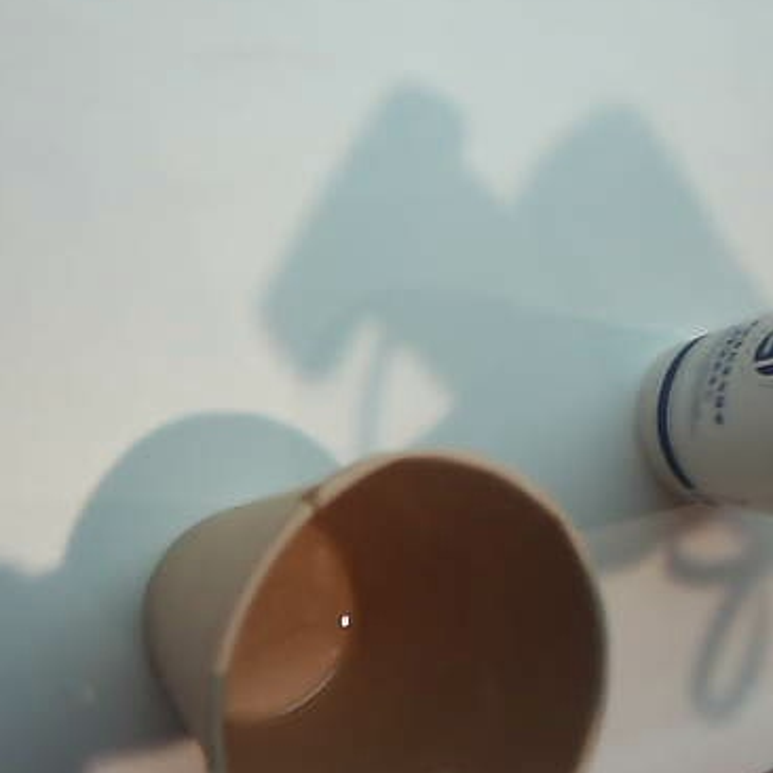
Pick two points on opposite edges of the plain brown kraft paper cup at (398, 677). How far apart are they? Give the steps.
Physical size ≈ 7.4 cm
Opposite edges: (208, 762), (596, 590)
Size in pixels = √((596 - 208)² + (762 - 590)²) = 424 px
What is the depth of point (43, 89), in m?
0.219
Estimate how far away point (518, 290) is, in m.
0.281
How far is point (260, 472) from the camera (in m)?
0.242
